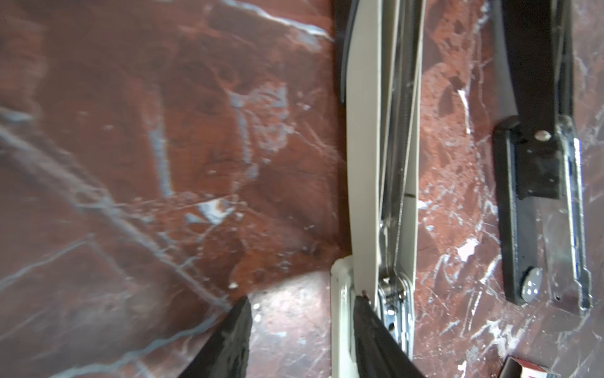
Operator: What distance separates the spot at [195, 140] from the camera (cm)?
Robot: 8.0 cm.
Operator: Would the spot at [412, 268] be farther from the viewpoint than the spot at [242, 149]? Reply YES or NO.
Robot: YES.
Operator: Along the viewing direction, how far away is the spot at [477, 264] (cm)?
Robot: 16.1 cm.
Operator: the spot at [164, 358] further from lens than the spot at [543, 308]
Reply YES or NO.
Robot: NO.
